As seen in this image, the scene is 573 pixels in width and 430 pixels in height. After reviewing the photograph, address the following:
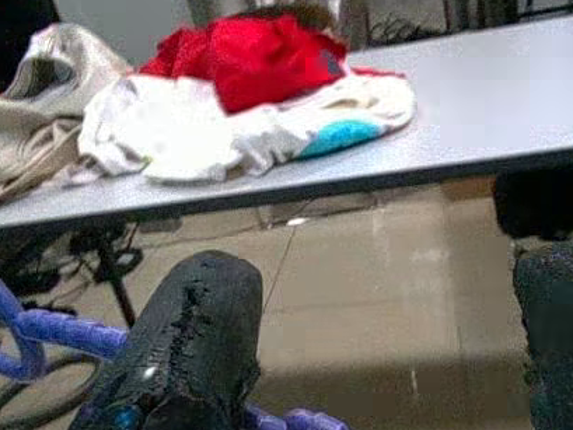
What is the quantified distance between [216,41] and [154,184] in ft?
0.733

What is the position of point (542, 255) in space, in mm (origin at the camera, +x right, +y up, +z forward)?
(40, -6, 84)

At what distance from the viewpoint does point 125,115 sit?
756mm

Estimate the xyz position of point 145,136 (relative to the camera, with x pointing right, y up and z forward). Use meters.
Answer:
(-0.176, 0.098, 0.739)

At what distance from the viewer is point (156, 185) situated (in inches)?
26.60

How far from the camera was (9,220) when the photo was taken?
0.682 meters

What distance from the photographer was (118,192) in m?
0.683

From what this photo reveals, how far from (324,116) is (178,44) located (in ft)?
1.122

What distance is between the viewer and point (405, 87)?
71.8cm

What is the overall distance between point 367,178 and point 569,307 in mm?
486

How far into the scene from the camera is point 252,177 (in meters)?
0.620

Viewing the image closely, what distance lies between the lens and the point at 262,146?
612 mm

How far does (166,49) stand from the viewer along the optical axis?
34.44 inches

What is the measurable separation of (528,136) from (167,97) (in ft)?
1.519

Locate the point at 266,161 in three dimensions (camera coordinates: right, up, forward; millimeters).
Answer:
(-20, 57, 621)

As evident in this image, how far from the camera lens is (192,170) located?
0.628m
